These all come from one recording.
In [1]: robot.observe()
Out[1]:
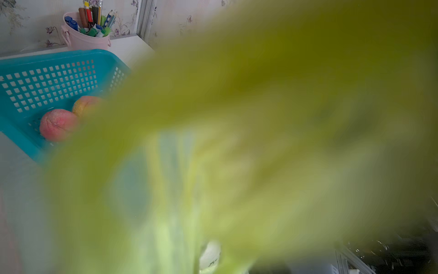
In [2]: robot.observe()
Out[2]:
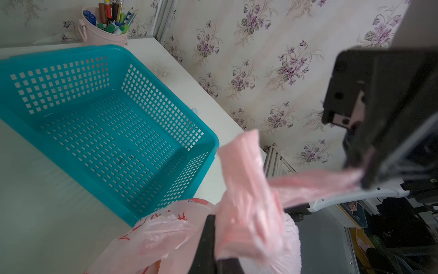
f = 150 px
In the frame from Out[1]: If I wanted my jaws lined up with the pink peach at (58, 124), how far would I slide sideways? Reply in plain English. About 0.312 m to the left, I think.
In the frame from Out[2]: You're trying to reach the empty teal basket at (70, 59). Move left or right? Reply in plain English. Looks like left.
